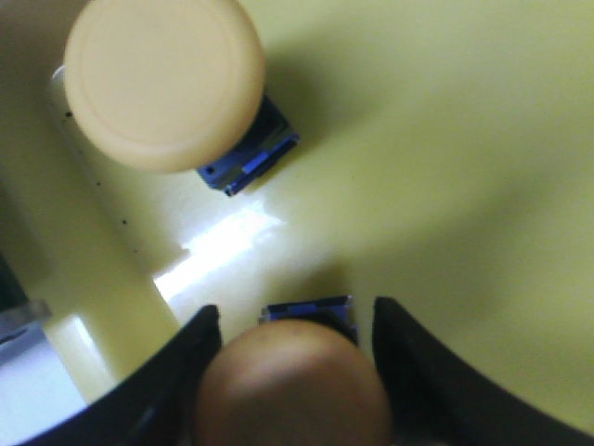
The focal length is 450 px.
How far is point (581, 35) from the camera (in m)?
0.162
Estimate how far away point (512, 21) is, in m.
0.164
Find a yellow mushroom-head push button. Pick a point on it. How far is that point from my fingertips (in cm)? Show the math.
Where the fingertips would meet: pixel (303, 337), depth ≈ 11.7 cm
Yellow mushroom-head push button: pixel (163, 78), depth ≈ 9.3 cm
Forward = object depth − fingertip depth = 9.3 − 11.7 = -2.4 cm
Right of the fingertips ≈ -2.9 cm
Down from the fingertips ≈ -5.9 cm
Straight-line distance = √(forward² + right² + down²) = √((-2.4)² + (-2.9)² + (-5.9)²) = 7.0 cm
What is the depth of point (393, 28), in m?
0.167
